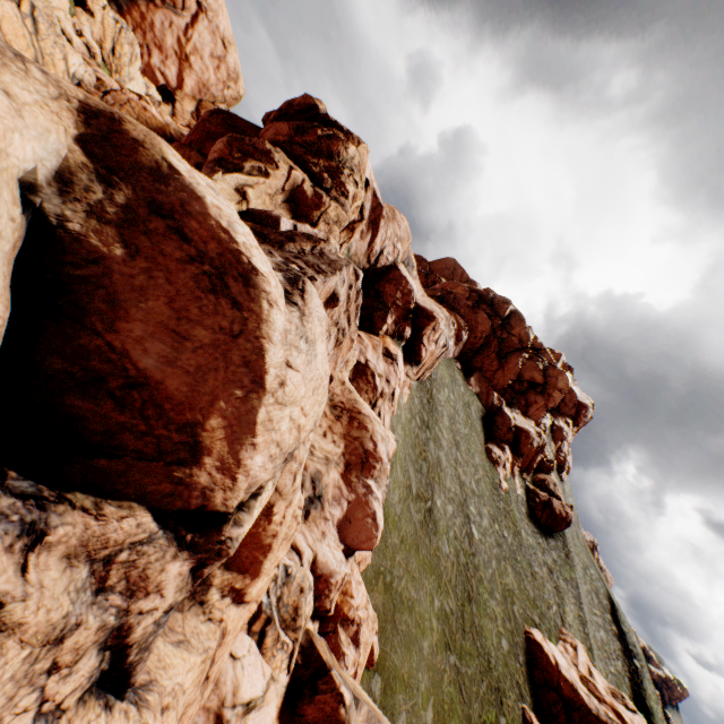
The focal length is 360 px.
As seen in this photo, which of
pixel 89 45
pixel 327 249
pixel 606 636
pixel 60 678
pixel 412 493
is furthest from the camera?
pixel 606 636

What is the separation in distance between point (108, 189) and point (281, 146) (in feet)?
43.5

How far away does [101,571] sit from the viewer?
3191 mm

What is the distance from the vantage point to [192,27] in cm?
5316

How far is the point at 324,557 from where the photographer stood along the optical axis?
13.5m

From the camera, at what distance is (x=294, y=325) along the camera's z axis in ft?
15.3

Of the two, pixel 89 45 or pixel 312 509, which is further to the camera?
pixel 89 45

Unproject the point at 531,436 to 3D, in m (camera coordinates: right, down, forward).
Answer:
(23.72, 10.39, 50.78)

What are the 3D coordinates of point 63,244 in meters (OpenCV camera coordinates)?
(-2.82, -1.11, 3.43)

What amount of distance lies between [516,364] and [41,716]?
54.9 metres

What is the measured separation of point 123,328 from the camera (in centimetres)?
370

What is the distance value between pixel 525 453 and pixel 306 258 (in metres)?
49.4

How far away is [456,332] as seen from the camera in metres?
45.5

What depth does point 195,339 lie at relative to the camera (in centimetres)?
380

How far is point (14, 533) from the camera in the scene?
278 centimetres

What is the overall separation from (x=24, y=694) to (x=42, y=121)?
4633 mm

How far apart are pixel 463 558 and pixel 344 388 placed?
21.3 m

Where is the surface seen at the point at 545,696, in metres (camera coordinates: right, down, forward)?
(15.18, 27.60, 29.89)

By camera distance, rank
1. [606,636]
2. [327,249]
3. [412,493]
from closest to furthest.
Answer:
1. [327,249]
2. [412,493]
3. [606,636]

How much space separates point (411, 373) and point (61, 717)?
27224 mm

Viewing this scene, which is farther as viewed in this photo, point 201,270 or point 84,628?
point 201,270

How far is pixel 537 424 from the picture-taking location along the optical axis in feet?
204

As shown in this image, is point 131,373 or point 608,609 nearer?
point 131,373
